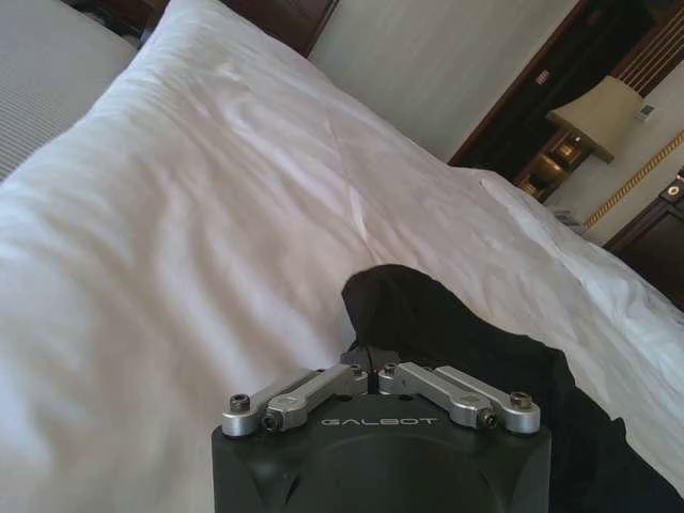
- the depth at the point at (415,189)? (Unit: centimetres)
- Its depth is about 80.7 centimetres.
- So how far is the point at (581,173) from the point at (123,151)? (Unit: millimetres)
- The distance is about 2714 millimetres.
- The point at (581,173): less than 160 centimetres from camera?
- no
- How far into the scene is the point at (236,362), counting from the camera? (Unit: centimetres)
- I'd say 24.9 centimetres.
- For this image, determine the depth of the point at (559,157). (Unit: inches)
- Roughly 93.4 inches.
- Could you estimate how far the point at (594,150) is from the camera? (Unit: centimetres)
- The point at (594,150) sits about 233.2 centimetres away.
